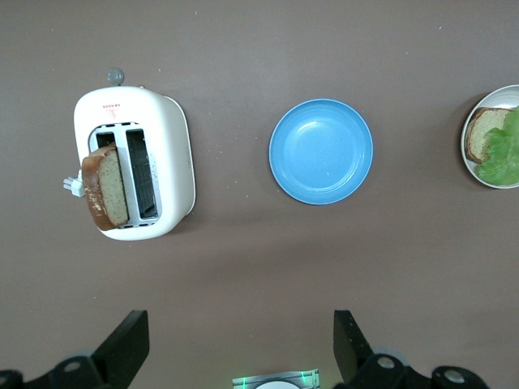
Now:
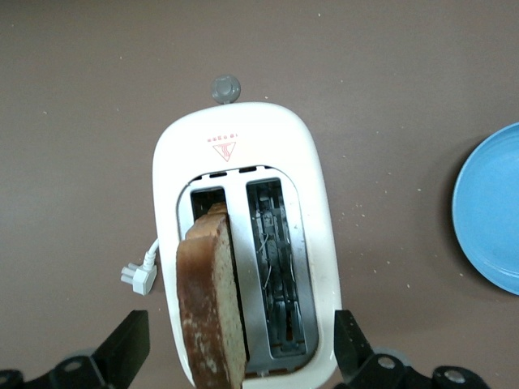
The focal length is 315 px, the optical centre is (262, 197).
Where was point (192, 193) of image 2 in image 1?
[97, 134]
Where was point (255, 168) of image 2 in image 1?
[129, 123]
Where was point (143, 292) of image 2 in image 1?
[78, 195]
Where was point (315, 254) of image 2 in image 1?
[159, 169]
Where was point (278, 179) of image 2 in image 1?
[142, 129]
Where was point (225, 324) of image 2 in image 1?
[107, 194]
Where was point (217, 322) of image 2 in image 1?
[99, 190]
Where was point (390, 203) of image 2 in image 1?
[238, 145]
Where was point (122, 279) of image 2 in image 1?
[64, 186]
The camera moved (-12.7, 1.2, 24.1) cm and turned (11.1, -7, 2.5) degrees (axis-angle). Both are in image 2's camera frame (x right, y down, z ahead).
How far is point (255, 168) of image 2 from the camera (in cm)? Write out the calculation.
Same point in image 1: (129, 123)
Lens distortion: small
Corrected for the turn = (129, 123) rotated by (-11.1, 7, -2.5) degrees = (173, 192)
Disparity in x = 173 - 255 = -82 px
Pixels from centre = 173 - 262 = -89 px
Depth = (focal length · move right - pixels from centre · move ahead) / disparity = (315 · (-12.7) - (-89) · 24.1) / (-82) = (-4000.5 - (-2144.9)) / (-82) = -1855.6 / (-82) = 22.6 cm
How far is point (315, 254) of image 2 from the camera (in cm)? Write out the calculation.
Same point in image 1: (159, 169)
Lens distortion: small
Corrected for the turn = (159, 169) rotated by (-11.1, 7, -2.5) degrees = (200, 234)
Disparity in x = 200 - 315 = -115 px
Pixels from centre = 200 - 262 = -62 px
Depth = (focal length · move right - pixels from centre · move ahead) / disparity = (315 · (-12.7) - (-62) · 24.1) / (-115) = (-4000.5 - (-1494.2)) / (-115) = -2506.3 / (-115) = 21.8 cm
